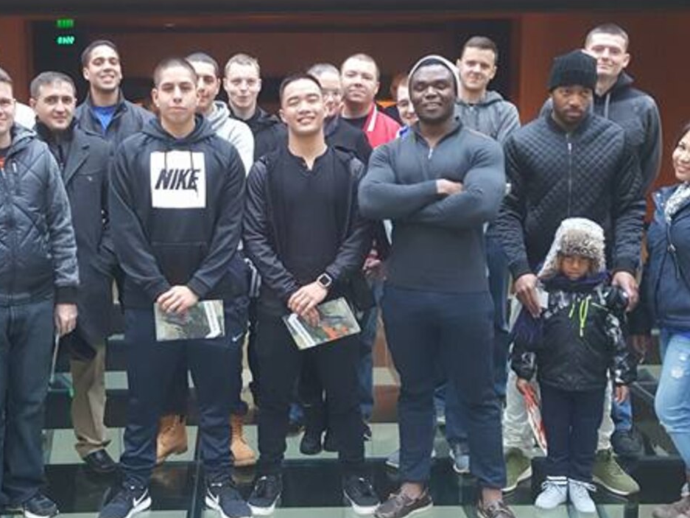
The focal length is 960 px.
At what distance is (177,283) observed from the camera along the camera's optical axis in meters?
4.39

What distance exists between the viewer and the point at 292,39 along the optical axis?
1303cm

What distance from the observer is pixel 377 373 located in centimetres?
741

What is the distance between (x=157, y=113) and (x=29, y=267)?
1037 mm

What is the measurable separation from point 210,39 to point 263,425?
9.18 meters

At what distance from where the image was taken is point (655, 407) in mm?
4492

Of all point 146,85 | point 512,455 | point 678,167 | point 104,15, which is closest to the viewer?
point 678,167

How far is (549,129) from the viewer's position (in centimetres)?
463

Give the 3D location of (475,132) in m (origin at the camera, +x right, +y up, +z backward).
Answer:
(0.58, 0.57, -4.36)

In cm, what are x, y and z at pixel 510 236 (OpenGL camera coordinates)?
(77, 11, -461)

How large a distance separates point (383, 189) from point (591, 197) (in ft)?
3.47

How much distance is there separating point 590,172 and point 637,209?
14.1 inches

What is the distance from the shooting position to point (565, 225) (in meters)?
4.46

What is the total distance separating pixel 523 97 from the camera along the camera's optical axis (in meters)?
13.0

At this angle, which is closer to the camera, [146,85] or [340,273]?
[340,273]

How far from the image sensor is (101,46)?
16.2 feet

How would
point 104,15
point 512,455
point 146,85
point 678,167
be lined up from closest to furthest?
point 678,167 < point 512,455 < point 104,15 < point 146,85

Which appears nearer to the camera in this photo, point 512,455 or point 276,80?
point 512,455

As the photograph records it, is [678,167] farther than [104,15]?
No

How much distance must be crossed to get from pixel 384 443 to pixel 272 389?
1.25m

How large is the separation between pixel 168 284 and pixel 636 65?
1042 cm

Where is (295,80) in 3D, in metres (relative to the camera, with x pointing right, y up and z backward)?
(-0.23, 0.83, -4.47)

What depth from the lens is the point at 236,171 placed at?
440 centimetres
